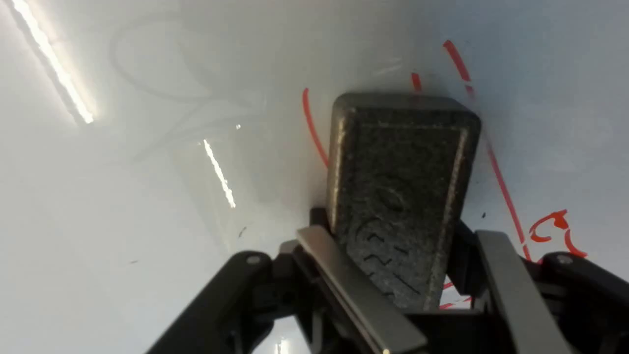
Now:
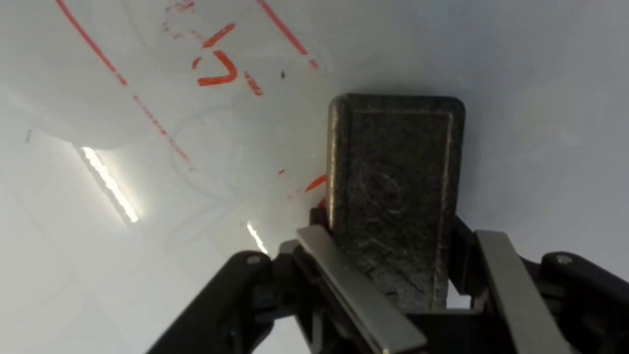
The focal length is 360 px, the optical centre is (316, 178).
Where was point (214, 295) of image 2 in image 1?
on the gripper
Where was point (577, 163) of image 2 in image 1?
out of view
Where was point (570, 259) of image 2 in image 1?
on the gripper
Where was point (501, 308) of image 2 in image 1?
on the gripper
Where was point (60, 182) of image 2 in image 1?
hidden
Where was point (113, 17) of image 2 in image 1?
hidden
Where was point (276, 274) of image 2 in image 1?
on the gripper
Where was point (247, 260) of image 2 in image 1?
on the gripper
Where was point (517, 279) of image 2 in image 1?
on the gripper
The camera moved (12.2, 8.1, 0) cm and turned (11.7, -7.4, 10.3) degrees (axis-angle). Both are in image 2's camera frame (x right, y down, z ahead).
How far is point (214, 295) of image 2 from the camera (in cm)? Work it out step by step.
In image 1: it moves with the camera, so can't triangulate
Depth by eye ~ 9.4 cm
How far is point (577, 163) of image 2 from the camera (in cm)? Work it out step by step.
In image 1: out of view, so can't triangulate
Depth by eye ~ 16.8 cm
